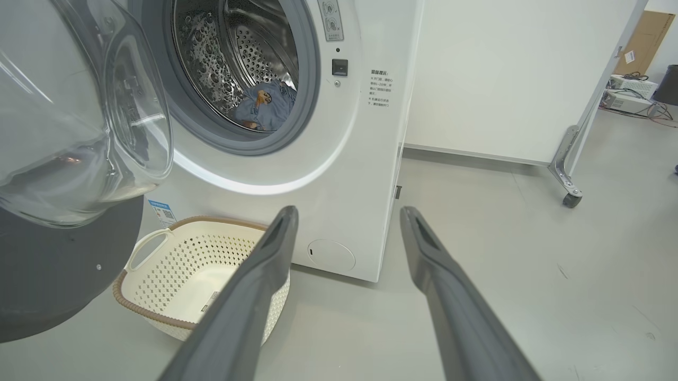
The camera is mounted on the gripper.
How far apart are point (287,159) and the clothes near (268,106) in real space, point to point?
=> Estimated: 18.6 cm.
Find the depth of the clothes near (268,106).
=> 57.7 cm from the camera.
What's the camera's distance to point (622,174)?
=> That's 100.5 cm.
How far does the camera sit from point (279,67)?
=> Around 62.8 cm.
How far back from the lens is point (425,141)?
=> I'd estimate 99.2 cm.
What's the camera's distance to point (174,309)?
=> Point (174,309) sits about 55.1 cm away.
